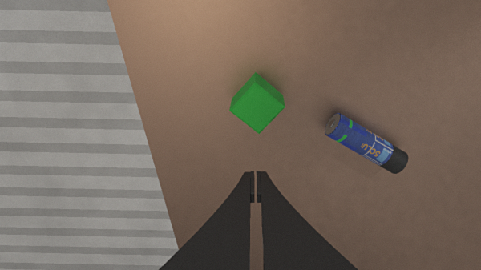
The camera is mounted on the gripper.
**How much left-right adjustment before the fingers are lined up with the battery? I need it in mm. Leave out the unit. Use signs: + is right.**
89

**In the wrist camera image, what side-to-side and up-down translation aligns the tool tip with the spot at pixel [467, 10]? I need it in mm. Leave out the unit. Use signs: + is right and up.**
155, 52

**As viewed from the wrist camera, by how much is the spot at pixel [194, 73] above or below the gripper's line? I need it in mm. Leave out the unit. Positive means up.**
4

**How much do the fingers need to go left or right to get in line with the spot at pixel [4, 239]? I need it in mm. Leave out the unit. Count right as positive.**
-252

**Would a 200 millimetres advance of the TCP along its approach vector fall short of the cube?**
no

